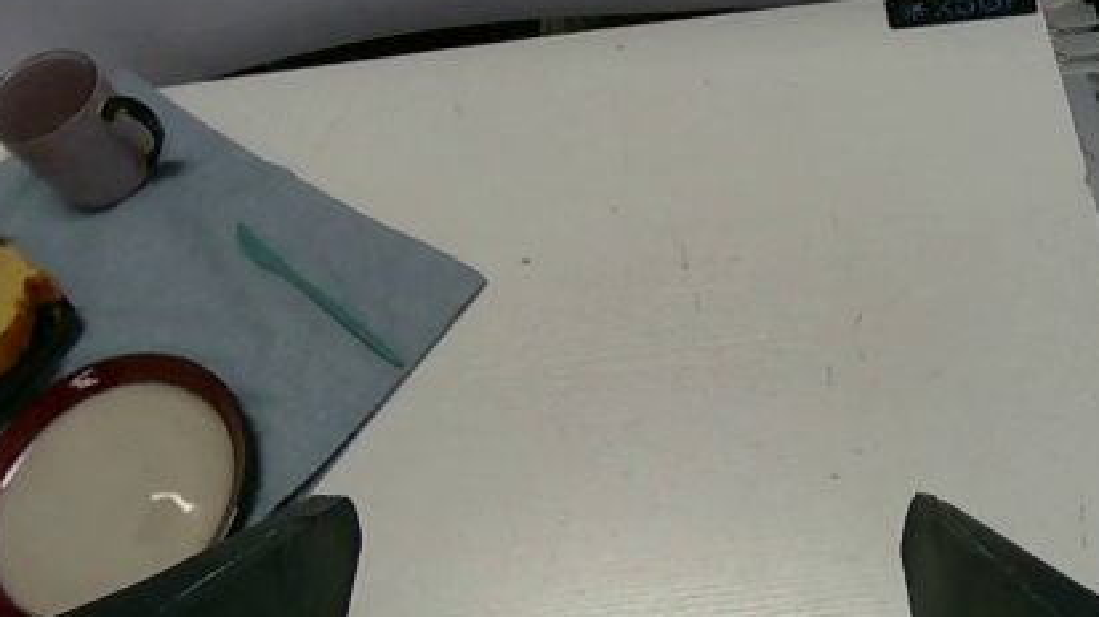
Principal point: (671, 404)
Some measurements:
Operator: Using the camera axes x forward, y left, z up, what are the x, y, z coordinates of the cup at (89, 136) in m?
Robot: (0.756, 0.426, 0.196)
